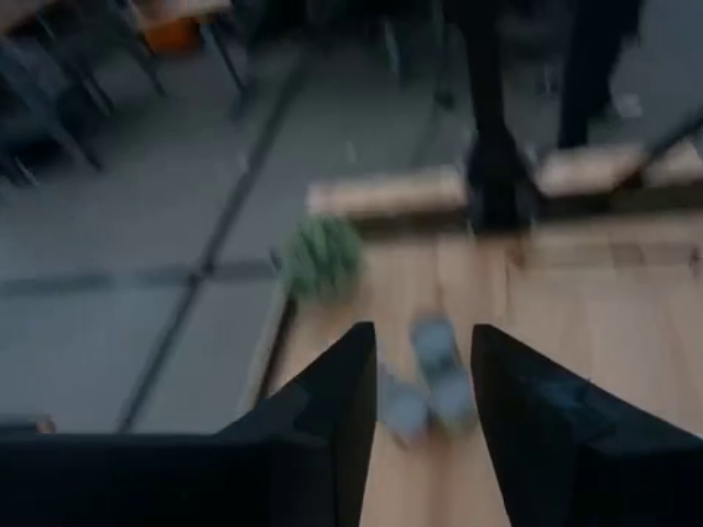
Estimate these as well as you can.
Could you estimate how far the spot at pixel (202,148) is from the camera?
3.47 m

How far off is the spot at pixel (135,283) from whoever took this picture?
2.62 m

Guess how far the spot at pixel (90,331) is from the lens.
2.45 m

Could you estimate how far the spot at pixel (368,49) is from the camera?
3.90 m

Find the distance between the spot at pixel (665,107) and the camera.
2.29 m

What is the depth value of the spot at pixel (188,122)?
3.84 m

